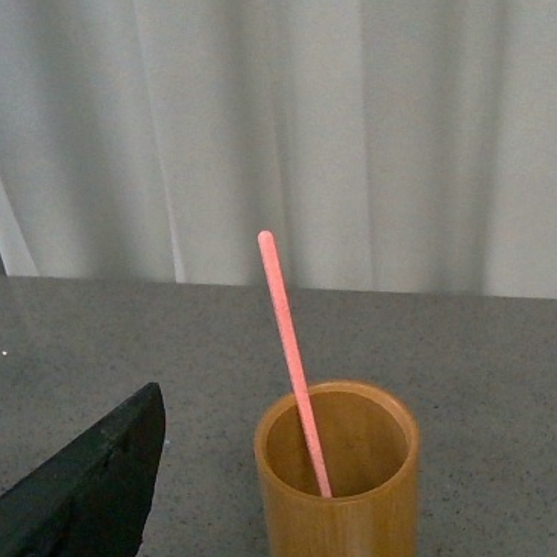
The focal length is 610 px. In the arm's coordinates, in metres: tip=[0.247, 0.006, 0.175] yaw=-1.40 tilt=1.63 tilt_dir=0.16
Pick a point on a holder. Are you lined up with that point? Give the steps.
Holder: pixel (337, 516)
Going straight down, the gripper lands: below the image
Offset right in the image ≈ -0.018 m
Offset up in the image ≈ 0.104 m
Image right, in the arm's axes = (cos(yaw), sin(yaw)) = (cos(-1.40), sin(-1.40)) = (0.170, -0.985)
Image up, in the arm's axes = (-sin(yaw), cos(yaw)) = (0.985, 0.170)
Move = offset right × image right + offset up × image up = -0.018 × (0.170, -0.985) + 0.104 × (0.985, 0.170) = (0.099, 0.035) m
Goal = tip + move = (0.247, 0.006) + (0.099, 0.035) = (0.346, 0.041) m
Length of the move = √(0.099² + 0.035²) = 0.105 m
Lined up (within 0.02 m)? 0.105 ≥ 0.02, so no
